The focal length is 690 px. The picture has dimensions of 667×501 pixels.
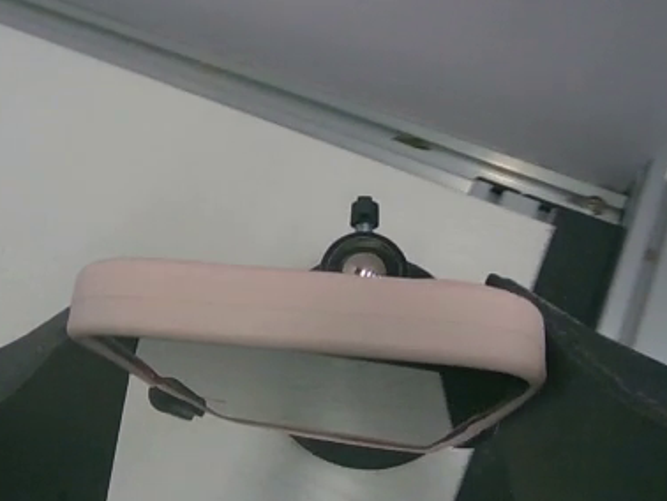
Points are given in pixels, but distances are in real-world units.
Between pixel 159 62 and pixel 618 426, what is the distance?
1.454ft

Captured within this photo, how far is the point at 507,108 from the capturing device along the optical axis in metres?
0.397

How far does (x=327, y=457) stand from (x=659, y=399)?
0.901 ft

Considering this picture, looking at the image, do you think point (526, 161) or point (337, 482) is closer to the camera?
point (337, 482)

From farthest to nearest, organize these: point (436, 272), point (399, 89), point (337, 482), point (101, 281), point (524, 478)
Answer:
point (399, 89) > point (436, 272) > point (337, 482) > point (524, 478) > point (101, 281)

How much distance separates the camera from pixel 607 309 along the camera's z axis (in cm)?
36.6

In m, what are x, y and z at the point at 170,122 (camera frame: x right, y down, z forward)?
(-0.103, -0.081, 0.429)

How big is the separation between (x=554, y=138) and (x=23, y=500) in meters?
0.368

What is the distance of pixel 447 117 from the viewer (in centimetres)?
42.9

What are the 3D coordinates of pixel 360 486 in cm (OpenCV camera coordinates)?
(1.3, 11.7, 34.8)

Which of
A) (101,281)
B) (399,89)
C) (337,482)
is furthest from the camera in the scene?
(399,89)

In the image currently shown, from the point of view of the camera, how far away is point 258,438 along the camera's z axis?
14.13 inches

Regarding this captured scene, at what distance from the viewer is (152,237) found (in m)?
0.403

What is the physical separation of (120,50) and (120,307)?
42.2cm

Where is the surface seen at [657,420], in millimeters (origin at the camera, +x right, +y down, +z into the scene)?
(37, 19, 80)

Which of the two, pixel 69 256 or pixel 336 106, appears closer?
pixel 69 256

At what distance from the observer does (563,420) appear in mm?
109

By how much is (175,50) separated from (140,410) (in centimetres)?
25.5

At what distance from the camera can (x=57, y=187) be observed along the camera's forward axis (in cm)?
41.9

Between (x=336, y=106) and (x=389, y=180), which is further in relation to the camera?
(x=336, y=106)

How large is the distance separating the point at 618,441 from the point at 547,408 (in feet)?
0.084

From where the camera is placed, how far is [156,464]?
358mm

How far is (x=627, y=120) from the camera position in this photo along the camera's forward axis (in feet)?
1.192
